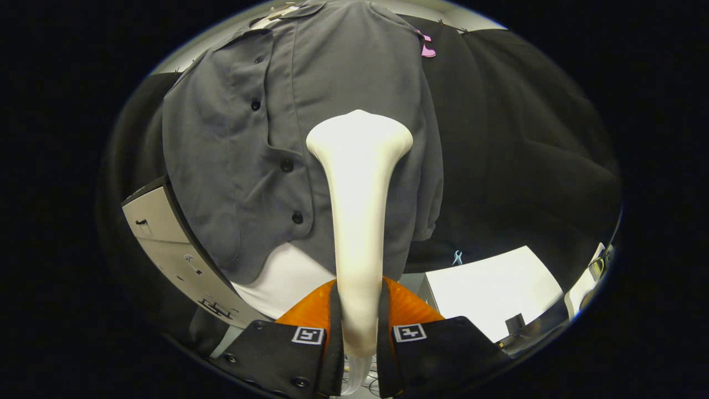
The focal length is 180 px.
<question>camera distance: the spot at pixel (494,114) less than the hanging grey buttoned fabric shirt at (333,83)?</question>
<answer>no</answer>
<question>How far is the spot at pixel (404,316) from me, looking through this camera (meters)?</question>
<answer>0.079m</answer>
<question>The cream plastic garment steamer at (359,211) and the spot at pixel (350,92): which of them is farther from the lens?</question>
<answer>the spot at pixel (350,92)</answer>
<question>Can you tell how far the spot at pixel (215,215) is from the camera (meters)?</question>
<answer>0.214m</answer>
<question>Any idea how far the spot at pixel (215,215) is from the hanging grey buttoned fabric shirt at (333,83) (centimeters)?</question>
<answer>27.2cm</answer>
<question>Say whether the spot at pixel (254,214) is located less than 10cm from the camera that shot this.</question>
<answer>no</answer>
